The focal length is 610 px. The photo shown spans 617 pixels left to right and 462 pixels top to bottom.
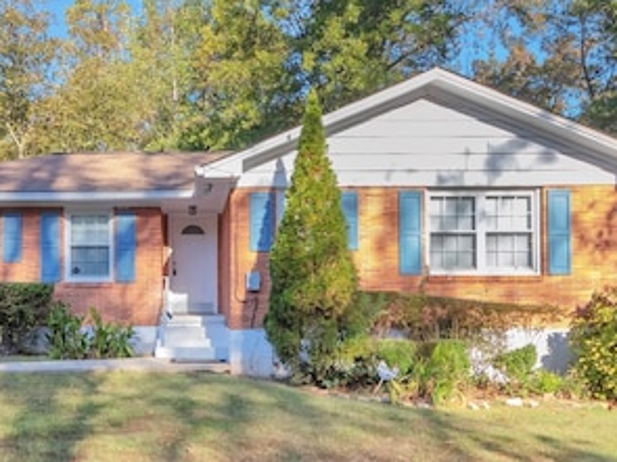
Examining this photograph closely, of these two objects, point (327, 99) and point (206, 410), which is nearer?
point (206, 410)

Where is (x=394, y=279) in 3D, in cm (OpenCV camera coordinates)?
(130, 80, 1045)

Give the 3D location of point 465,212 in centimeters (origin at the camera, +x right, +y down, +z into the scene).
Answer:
(244, -27, 1085)

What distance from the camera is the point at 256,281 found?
9.77 meters

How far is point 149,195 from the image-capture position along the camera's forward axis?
1058 centimetres

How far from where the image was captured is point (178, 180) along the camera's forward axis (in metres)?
11.1

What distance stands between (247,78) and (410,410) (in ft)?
46.1

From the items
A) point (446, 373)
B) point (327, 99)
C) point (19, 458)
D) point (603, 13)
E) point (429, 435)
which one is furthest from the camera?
point (603, 13)

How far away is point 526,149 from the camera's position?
1086cm

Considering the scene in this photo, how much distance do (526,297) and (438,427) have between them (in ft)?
15.2

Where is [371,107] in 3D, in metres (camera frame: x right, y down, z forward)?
(0.90, -1.93, 10.35)

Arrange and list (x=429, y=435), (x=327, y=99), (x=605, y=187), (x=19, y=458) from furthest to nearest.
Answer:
(x=327, y=99) → (x=605, y=187) → (x=429, y=435) → (x=19, y=458)

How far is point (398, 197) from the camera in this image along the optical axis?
34.7ft

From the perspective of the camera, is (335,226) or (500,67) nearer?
(335,226)

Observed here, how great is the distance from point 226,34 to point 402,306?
1334 centimetres

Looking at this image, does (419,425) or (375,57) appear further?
(375,57)

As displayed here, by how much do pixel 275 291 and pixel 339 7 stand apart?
514 inches

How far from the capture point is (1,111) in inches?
924

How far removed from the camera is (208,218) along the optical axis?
12.4m

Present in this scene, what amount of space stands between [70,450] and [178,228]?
25.6 ft

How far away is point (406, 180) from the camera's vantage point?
10597 millimetres

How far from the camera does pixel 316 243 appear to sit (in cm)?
836

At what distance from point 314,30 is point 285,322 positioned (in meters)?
13.2
